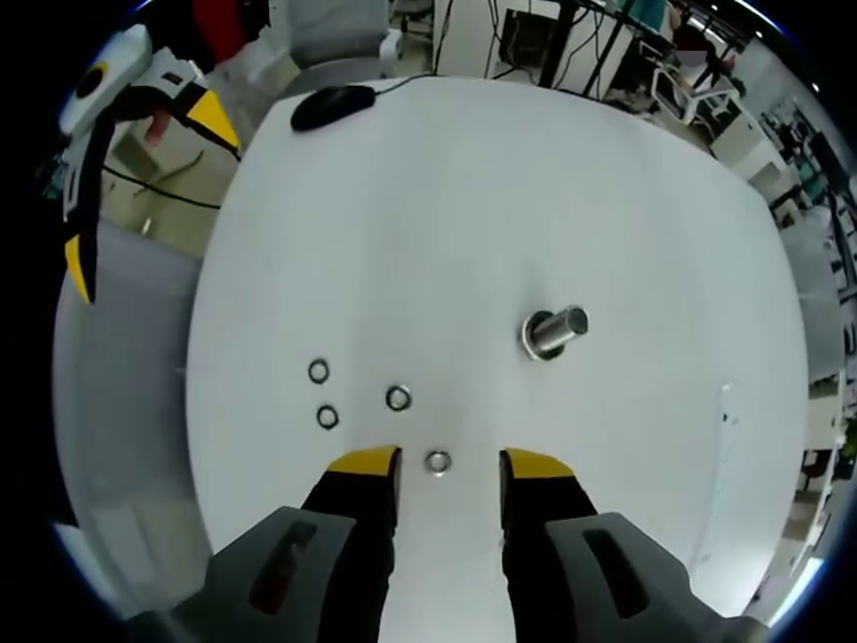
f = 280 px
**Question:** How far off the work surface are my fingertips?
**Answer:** 70mm

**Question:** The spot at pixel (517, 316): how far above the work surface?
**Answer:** 0mm

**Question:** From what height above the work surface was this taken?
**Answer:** 205mm

